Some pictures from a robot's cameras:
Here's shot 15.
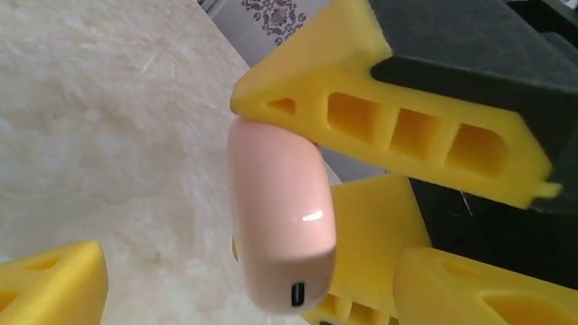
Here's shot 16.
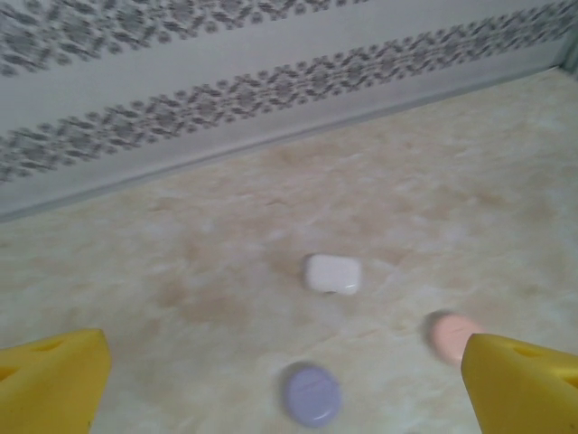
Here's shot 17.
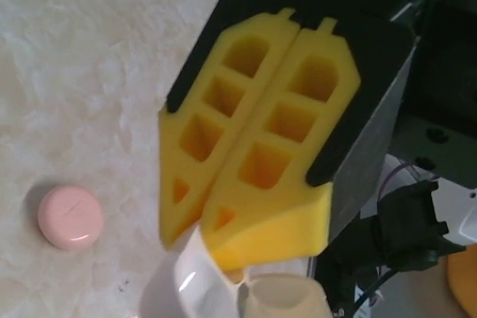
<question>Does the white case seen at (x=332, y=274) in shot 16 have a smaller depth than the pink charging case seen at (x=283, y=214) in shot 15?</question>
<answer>no</answer>
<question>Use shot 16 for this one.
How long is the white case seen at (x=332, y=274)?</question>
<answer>2.5 inches</answer>
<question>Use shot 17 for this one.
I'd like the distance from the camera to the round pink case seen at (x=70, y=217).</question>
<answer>12.0 inches</answer>
